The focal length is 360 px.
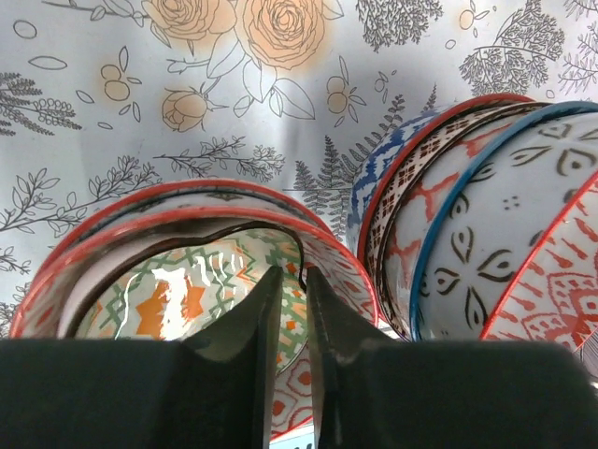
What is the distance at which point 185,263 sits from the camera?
140mm

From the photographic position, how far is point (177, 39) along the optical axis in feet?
0.466

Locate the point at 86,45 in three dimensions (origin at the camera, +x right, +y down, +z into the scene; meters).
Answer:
(-0.079, -0.068, 0.132)

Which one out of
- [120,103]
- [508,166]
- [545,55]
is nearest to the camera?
[508,166]

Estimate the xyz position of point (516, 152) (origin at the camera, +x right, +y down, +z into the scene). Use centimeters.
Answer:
(6.1, -2.2, 10.3)

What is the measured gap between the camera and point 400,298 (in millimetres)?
128

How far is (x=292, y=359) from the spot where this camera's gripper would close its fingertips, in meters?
0.039

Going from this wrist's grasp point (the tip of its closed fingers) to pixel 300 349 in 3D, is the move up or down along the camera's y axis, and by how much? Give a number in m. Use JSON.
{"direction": "down", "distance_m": 0.034}

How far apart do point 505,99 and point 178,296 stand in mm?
149

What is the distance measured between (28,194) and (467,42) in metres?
0.220

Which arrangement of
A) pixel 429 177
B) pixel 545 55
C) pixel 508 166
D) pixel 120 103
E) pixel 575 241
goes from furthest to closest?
1. pixel 545 55
2. pixel 575 241
3. pixel 120 103
4. pixel 429 177
5. pixel 508 166

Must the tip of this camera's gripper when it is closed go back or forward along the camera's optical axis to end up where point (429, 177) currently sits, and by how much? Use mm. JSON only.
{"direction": "back", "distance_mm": 27}

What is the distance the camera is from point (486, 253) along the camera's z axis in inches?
3.71

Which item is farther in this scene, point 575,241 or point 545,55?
point 545,55

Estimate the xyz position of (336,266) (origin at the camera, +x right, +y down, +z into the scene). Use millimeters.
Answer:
(12, 13, 126)

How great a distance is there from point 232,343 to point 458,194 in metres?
0.079

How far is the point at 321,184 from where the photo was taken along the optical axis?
0.193m

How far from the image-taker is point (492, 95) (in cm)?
13.7

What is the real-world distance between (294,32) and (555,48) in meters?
0.166

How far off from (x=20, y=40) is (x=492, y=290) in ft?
0.558

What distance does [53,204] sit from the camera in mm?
150

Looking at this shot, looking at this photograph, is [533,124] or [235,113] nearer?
[533,124]

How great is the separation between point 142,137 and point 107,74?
0.026 meters

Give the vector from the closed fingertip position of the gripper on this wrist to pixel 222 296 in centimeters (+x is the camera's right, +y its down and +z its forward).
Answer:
(-3.0, 1.0, 0.7)

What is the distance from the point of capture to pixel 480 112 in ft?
0.430

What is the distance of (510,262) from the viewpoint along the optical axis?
0.287ft

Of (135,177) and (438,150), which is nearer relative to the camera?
(438,150)
